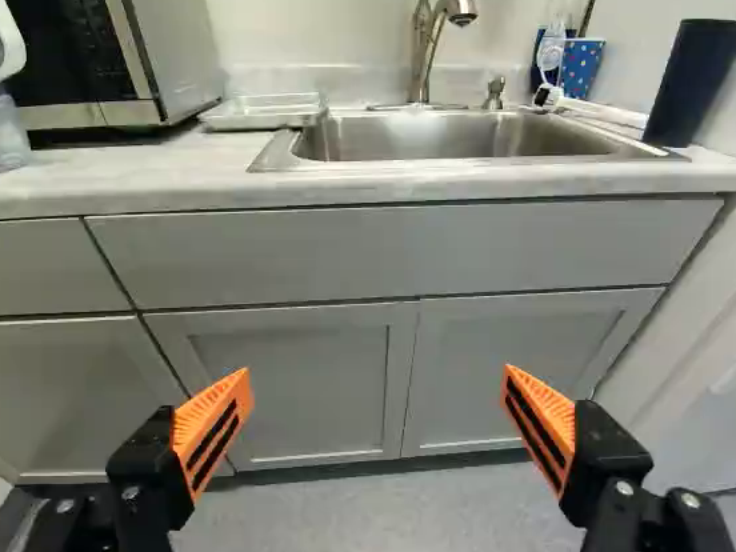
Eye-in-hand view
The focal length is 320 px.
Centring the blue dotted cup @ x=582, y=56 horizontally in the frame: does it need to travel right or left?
left
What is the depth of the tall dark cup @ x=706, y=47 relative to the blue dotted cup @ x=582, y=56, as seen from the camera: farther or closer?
closer
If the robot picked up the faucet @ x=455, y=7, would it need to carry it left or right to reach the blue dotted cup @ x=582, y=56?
right
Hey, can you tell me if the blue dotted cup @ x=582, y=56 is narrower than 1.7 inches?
no
